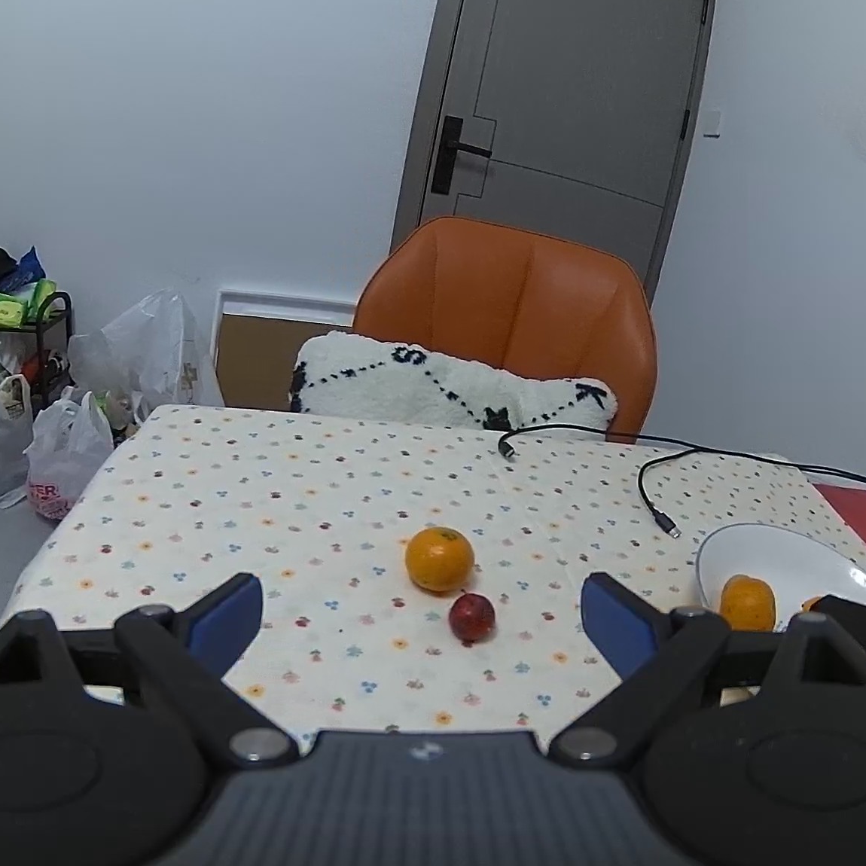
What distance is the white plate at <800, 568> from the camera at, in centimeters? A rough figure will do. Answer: ~36 centimeters
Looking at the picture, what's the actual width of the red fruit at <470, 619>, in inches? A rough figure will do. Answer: ~1 inch
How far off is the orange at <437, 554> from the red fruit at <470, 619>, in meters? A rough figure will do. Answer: ~0.04 meters
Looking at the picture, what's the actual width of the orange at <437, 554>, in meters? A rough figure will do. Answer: ~0.04 meters
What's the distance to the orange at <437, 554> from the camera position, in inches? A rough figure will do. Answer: ~12 inches
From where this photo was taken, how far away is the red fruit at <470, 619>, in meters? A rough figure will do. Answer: ~0.28 meters
